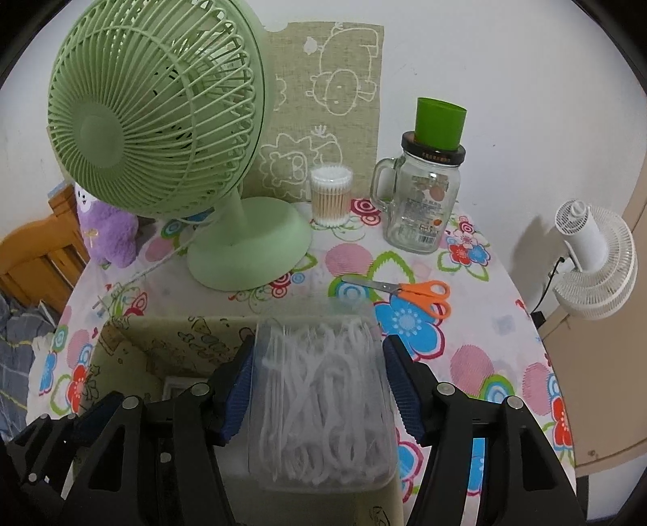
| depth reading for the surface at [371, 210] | 37 cm |
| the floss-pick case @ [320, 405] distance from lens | 10 cm |
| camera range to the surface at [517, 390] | 18 cm |
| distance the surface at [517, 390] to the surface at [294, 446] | 23 cm |
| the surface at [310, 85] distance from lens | 26 cm |
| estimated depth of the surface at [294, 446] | 9 cm |
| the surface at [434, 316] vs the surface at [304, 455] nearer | the surface at [304, 455] |
